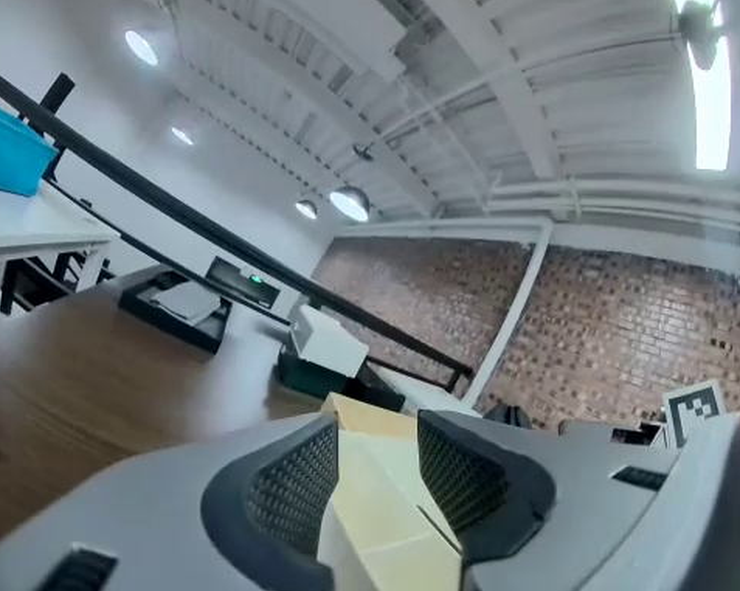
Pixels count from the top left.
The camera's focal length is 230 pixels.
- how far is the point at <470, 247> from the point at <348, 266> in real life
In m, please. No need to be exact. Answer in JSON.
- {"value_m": 2.9}
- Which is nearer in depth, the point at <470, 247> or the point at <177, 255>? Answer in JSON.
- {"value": "point at <470, 247>"}
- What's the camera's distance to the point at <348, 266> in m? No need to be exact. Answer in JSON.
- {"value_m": 5.0}
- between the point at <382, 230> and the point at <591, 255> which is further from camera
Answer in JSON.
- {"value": "point at <382, 230>"}
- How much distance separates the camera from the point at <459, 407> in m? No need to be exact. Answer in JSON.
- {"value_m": 1.2}
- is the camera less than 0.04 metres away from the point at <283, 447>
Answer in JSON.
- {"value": false}
